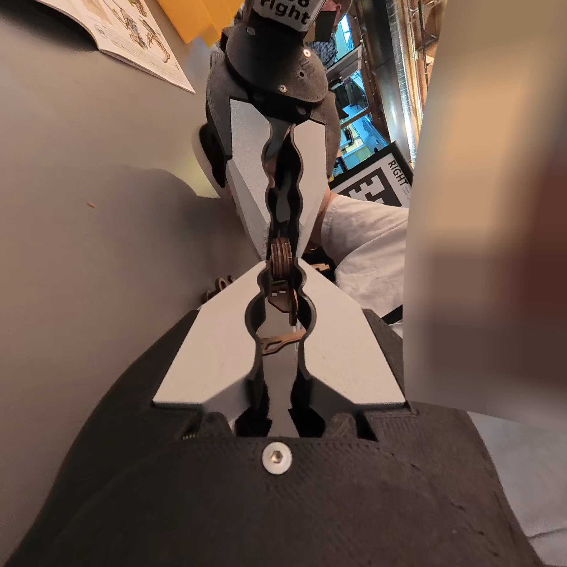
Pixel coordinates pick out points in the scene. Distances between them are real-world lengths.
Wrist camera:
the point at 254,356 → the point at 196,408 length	0.021 meters
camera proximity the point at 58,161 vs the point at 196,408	the point at 196,408
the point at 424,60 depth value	4.567 meters
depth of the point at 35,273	0.100 meters
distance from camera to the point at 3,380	0.081 meters
